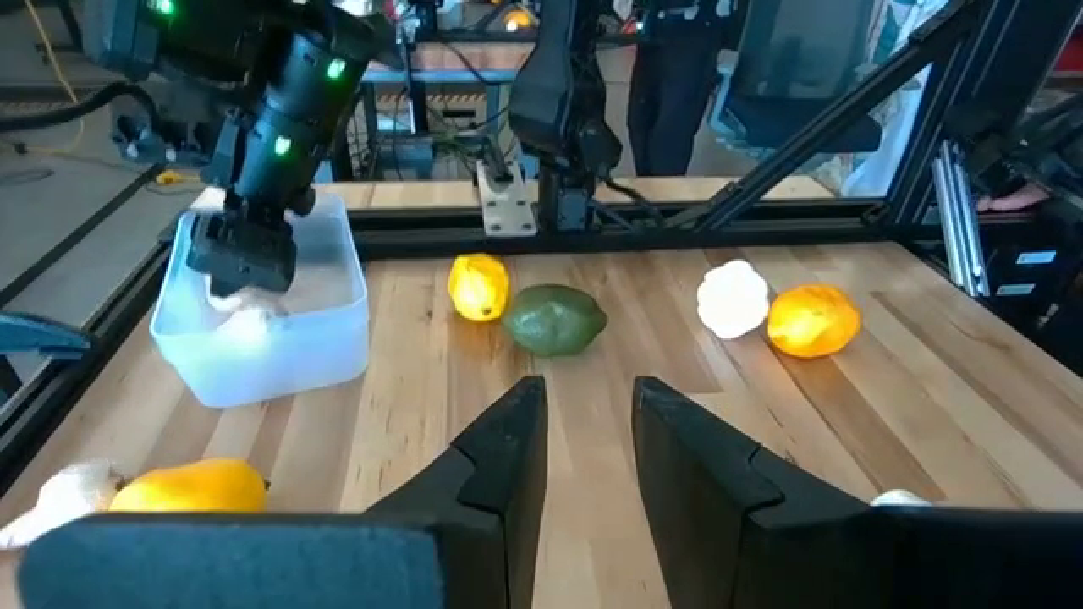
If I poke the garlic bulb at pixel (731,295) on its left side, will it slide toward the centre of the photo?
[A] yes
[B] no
[B] no
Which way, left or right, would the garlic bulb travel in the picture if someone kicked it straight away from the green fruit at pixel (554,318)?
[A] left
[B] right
[B] right
